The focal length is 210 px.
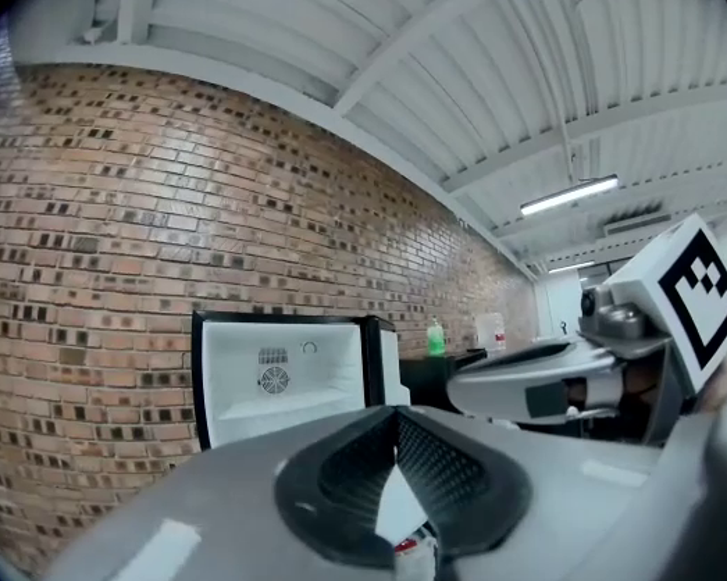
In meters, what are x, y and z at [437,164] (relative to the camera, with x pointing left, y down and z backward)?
(-0.762, -1.380, -2.024)

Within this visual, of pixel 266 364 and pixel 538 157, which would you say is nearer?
pixel 266 364

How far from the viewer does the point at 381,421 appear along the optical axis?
8.9cm

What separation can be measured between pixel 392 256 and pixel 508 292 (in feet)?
8.834

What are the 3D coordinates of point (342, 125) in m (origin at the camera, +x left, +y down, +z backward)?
(0.171, -1.158, -1.295)

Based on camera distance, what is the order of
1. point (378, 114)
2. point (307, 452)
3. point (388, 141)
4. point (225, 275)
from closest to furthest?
point (307, 452) < point (225, 275) < point (378, 114) < point (388, 141)

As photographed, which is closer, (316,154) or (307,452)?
(307,452)

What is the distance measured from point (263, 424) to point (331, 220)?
0.956m

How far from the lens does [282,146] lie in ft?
3.258

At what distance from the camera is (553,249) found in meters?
3.474

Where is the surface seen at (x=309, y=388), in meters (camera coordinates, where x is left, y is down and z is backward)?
(0.185, 0.322, -0.651)

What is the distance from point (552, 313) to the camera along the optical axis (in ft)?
13.405

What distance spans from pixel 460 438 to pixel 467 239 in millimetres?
2537

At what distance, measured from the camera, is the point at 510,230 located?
3010mm

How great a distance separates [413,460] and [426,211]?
6.206ft

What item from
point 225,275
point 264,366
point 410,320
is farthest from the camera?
point 410,320

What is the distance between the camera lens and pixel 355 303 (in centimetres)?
107.6

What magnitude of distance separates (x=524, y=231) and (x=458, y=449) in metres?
3.950

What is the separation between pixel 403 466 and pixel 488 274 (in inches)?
112.86

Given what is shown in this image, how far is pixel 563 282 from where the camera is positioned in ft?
12.911

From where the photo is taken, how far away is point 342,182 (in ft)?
3.932

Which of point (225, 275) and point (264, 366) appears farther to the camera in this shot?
point (225, 275)

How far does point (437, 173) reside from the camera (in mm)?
2114
